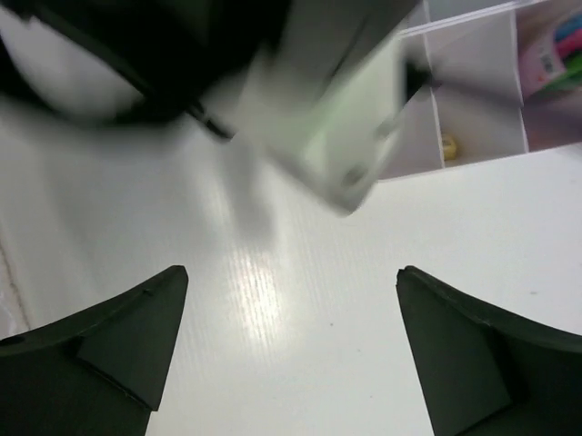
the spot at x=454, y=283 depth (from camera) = 37.0 centimetres.
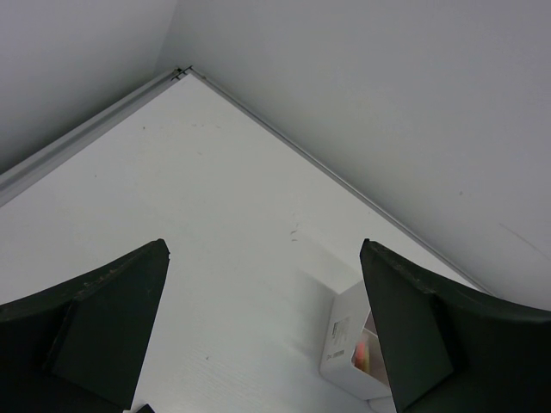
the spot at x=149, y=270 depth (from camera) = 12.8 centimetres.
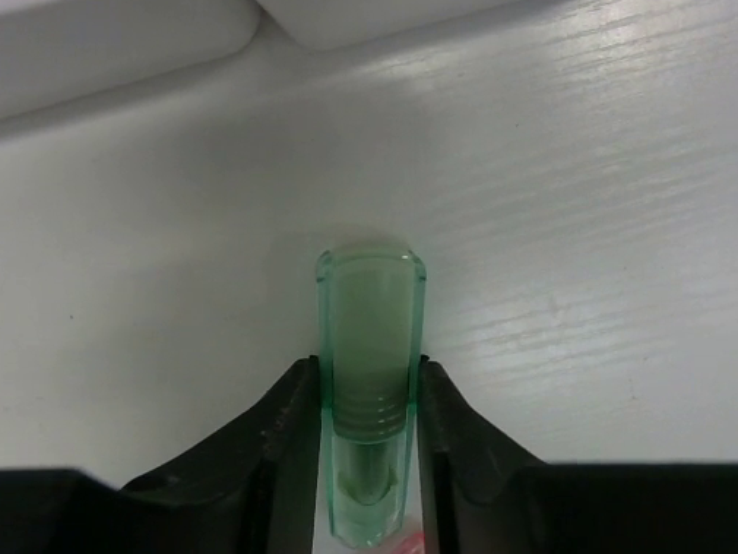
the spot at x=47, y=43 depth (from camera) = 8.2 centimetres.
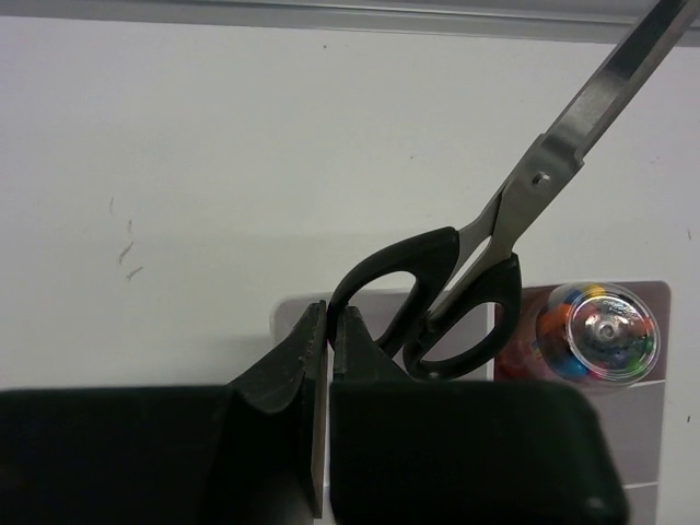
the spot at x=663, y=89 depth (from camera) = 43.0 centimetres.
